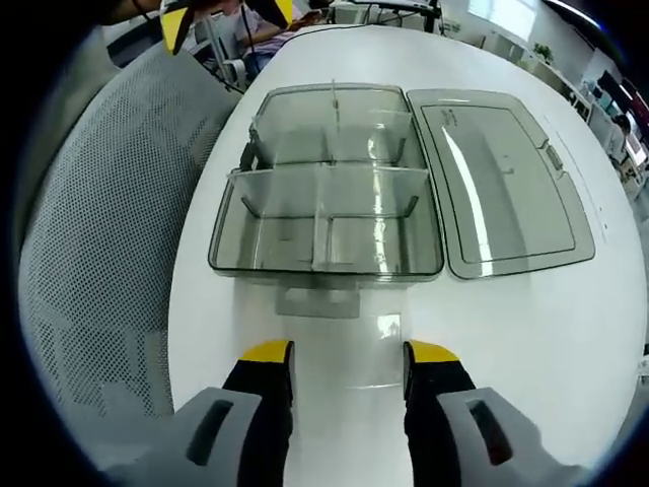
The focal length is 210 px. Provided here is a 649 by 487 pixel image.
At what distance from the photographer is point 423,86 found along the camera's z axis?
0.735 ft

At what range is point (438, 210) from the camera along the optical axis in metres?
0.100

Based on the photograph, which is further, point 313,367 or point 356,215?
point 356,215

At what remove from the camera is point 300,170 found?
4.17 inches

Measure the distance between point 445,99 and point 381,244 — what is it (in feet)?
0.474

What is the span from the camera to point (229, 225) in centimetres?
11.0

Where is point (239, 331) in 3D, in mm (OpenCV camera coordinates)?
(-70, 58, 127)

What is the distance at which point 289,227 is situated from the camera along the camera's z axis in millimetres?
152

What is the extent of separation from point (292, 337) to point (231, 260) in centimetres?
6.1

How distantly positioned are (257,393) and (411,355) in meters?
0.067

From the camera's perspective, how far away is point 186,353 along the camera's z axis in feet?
0.391

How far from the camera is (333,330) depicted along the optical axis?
0.419ft

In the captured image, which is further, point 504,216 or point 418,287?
point 418,287

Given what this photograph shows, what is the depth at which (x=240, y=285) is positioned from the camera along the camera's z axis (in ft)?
0.453

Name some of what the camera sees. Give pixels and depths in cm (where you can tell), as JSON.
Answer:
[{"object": "clear plastic compartment box", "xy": [325, 193]}, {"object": "grey mesh chair", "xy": [91, 254]}, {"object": "white table", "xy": [507, 335], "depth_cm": 11.8}]

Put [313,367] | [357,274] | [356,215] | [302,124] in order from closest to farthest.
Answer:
1. [357,274]
2. [313,367]
3. [356,215]
4. [302,124]

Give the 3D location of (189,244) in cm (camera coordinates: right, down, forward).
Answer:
(-13.1, -0.3, 15.0)

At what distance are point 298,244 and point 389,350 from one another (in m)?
0.094
